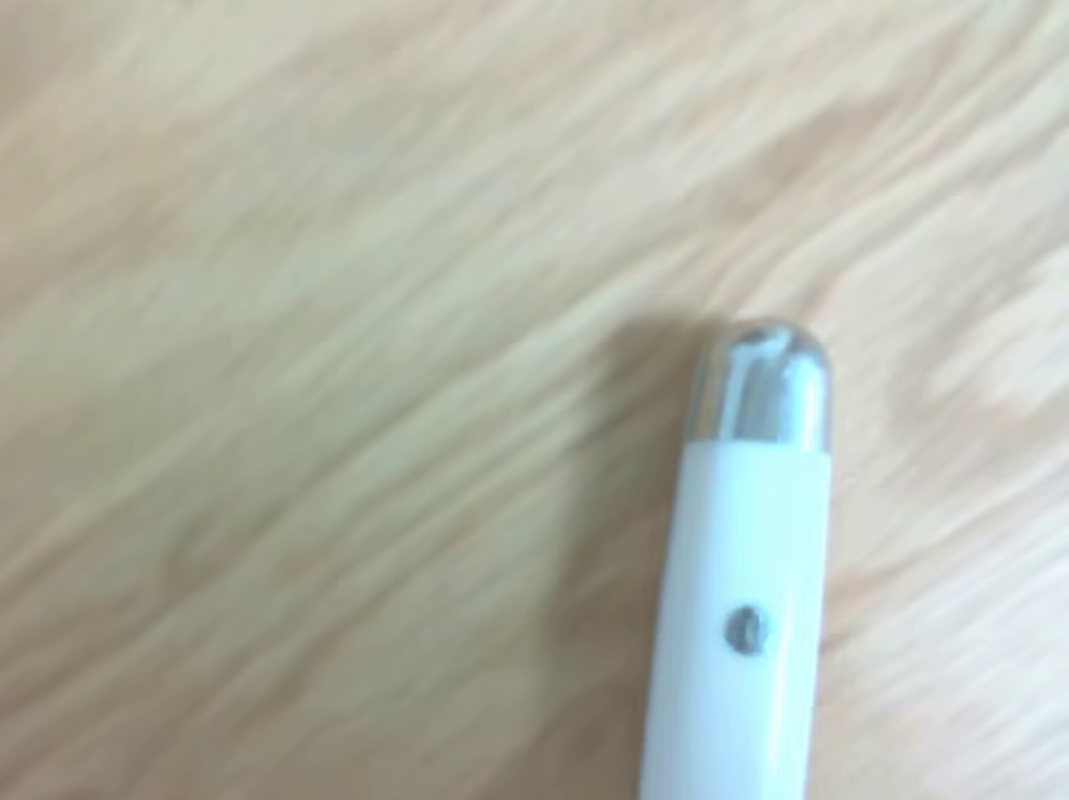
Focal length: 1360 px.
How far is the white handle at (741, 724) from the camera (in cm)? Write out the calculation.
True span ≈ 1.6 cm
Endpoints: (647, 715), (808, 731)
Span in the image = sqrt((808 - 647)^2 + (731 - 715)^2) = 162 px
Depth = focal length * true span / span in the image = 1360 * 1.6 / 162 = 13.4 cm
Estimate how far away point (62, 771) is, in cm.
15.4
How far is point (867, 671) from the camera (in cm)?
15.1
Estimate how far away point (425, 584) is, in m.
0.154
